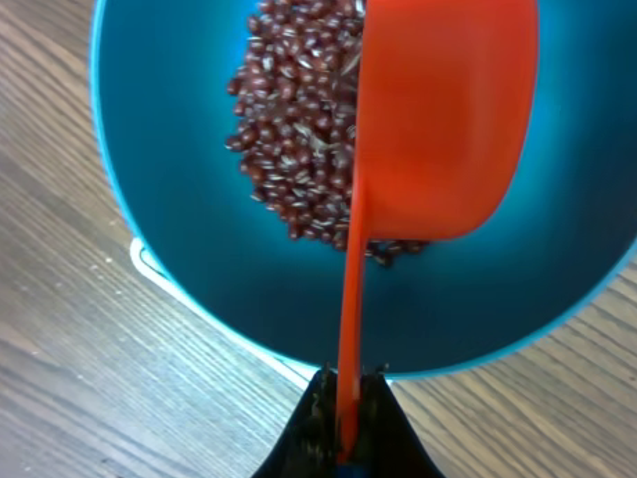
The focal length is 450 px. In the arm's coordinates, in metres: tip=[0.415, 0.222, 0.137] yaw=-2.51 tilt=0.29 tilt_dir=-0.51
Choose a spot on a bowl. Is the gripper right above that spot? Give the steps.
Bowl: pixel (465, 301)
Going straight down, the gripper lands at: (384, 288)
Gap right in the image ≈ 0.029 m
Gap up in the image ≈ 0.000 m
Image right, in the arm's axes = (cos(yaw), sin(yaw)) = (cos(-2.51), sin(-2.51)) = (-0.807, -0.590)
Image up, in the arm's axes = (-sin(yaw), cos(yaw)) = (0.590, -0.807)
Move = gap right * image right + gap up * image up = 0.029 * (-0.807, -0.590) + 0.000 * (0.590, -0.807) = (-0.023, -0.017) m
Target = tip + move = (0.415, 0.222) + (-0.023, -0.017) = (0.392, 0.205) m
Distance to move = sqrt((-0.023)^2 + (-0.017)^2) = 0.029 m
Lined up (within 0.02 m)? 0.029 >= 0.02, so no
